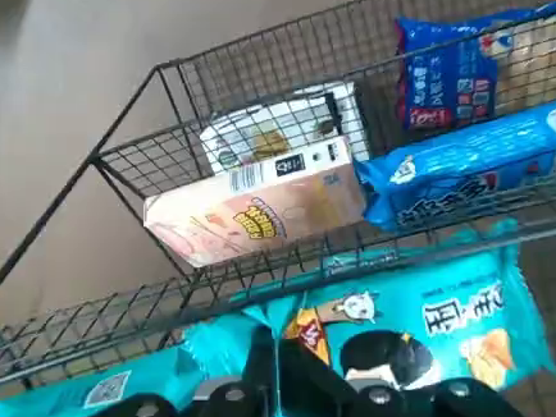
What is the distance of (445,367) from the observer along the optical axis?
16.1 cm

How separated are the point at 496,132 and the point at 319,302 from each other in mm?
212

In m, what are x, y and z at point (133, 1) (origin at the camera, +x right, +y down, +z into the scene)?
(-0.147, -0.211, 0.503)

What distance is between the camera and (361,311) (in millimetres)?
166

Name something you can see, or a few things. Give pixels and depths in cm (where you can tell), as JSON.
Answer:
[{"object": "black wire rack", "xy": [159, 113]}, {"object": "teal chips bag", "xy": [428, 335], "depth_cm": 16.3}]

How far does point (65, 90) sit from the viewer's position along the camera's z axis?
0.548 m

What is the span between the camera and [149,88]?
53.1cm

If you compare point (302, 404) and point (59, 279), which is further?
point (59, 279)

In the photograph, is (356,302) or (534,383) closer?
(356,302)

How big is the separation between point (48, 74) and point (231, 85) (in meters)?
0.202

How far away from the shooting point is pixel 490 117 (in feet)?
1.461

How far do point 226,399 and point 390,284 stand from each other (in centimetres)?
7.6

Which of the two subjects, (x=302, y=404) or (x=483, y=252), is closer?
(x=302, y=404)

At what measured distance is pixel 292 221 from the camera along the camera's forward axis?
1.228ft

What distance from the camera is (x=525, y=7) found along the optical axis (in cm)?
44.7

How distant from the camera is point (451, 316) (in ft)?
0.534

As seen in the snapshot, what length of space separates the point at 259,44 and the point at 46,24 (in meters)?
0.226

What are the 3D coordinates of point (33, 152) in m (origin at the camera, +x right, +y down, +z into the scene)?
(-0.277, -0.064, 0.581)
